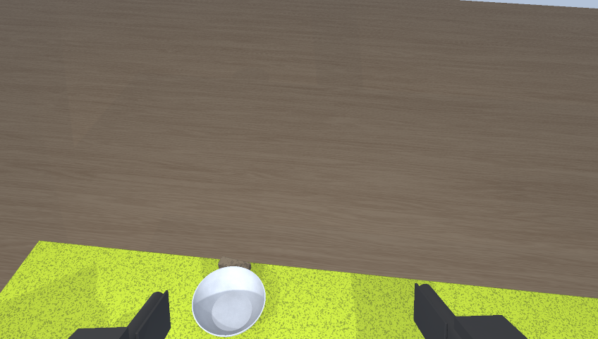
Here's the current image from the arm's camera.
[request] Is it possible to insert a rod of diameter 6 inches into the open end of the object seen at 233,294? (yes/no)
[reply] no
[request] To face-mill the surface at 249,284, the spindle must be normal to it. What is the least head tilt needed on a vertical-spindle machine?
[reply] 60 deg
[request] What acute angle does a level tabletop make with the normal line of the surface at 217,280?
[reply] 28 deg
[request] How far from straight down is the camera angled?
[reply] 46 deg
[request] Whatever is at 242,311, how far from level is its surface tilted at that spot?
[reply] 0 deg
